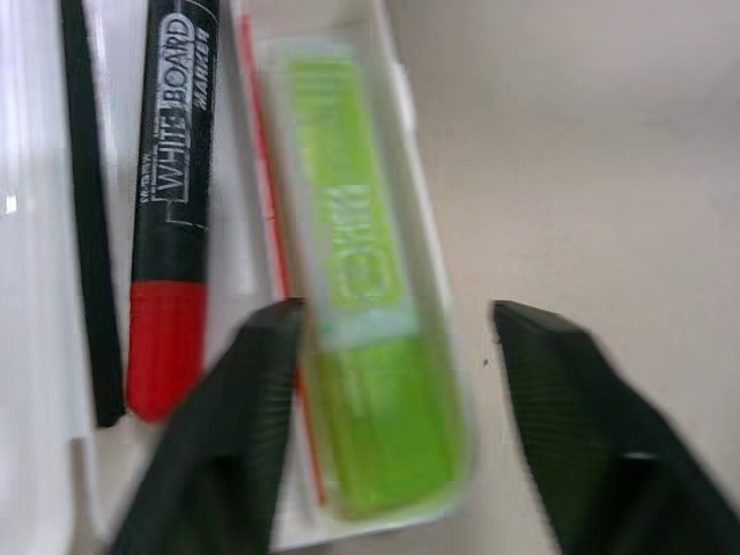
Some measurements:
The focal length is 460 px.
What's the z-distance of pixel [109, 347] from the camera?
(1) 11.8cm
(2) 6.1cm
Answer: 1
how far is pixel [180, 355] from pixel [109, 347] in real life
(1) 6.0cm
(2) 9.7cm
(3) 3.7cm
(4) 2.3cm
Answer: 4
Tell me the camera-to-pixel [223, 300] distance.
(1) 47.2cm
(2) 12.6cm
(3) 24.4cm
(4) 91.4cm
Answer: 2
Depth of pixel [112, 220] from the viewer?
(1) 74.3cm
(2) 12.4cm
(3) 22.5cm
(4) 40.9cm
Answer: 2
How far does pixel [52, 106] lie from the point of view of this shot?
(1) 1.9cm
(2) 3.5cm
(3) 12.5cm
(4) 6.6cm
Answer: 3
